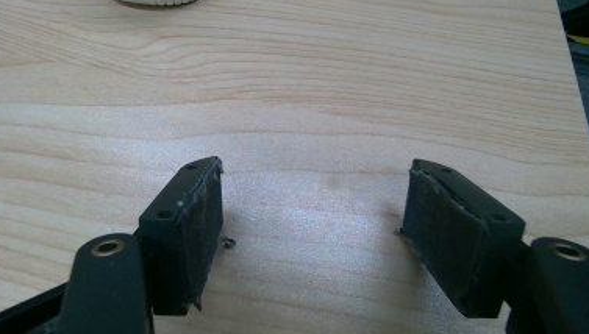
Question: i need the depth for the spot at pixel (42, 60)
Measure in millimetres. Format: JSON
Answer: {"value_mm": 140}

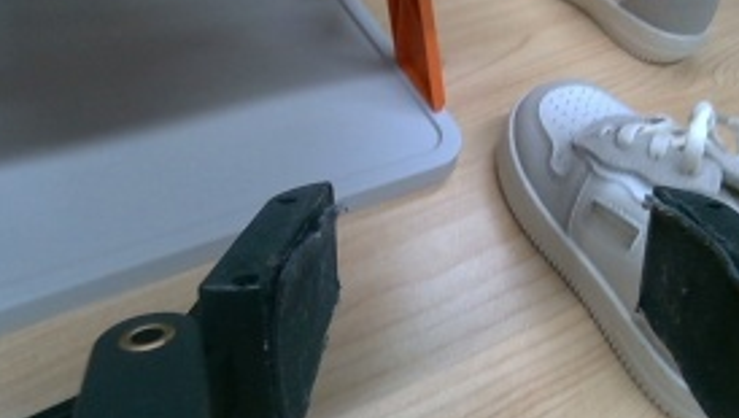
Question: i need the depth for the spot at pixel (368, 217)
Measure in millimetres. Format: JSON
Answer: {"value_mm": 248}

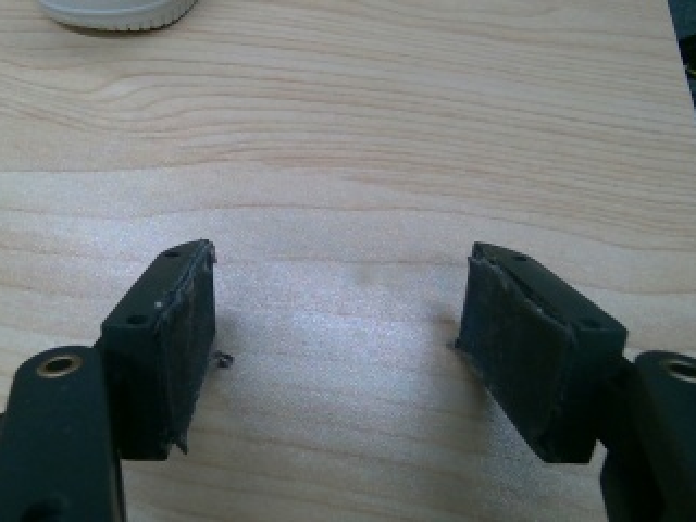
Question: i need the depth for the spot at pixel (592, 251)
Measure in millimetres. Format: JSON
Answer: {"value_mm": 126}

